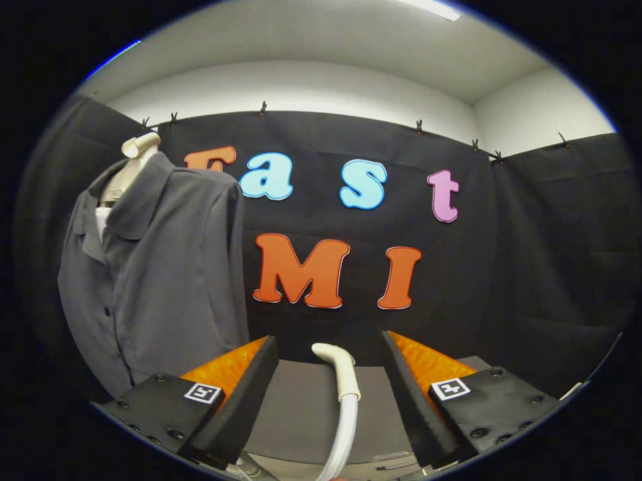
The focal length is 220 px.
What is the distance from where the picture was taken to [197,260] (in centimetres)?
22.2

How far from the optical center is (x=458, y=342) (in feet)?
2.755

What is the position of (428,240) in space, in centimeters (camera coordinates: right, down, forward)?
(47.6, -0.6, 89.4)

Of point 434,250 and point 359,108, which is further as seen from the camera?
point 359,108

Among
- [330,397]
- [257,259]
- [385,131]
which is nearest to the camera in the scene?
[330,397]

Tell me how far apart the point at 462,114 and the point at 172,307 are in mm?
2608

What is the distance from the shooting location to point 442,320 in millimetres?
863

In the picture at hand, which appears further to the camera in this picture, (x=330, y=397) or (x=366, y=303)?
(x=366, y=303)

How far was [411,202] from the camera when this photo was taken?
2.963 feet

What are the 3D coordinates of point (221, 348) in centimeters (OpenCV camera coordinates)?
(-10.9, 13.1, 19.1)

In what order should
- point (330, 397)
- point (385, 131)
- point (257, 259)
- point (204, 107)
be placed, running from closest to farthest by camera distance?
point (330, 397), point (257, 259), point (385, 131), point (204, 107)

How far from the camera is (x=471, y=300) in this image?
0.858 metres

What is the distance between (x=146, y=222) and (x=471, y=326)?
1285 mm

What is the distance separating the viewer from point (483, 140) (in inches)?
58.74

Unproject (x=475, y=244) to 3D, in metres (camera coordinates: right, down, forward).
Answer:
(0.750, 0.012, 0.881)

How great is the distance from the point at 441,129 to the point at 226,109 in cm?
176.8

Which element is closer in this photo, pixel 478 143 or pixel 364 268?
pixel 364 268

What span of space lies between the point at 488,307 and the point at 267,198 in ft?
4.029

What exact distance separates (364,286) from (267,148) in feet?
2.695

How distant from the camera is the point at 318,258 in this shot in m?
0.873

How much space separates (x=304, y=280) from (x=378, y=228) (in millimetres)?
392

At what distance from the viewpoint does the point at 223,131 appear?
91.9 cm

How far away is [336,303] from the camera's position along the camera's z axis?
0.866 m
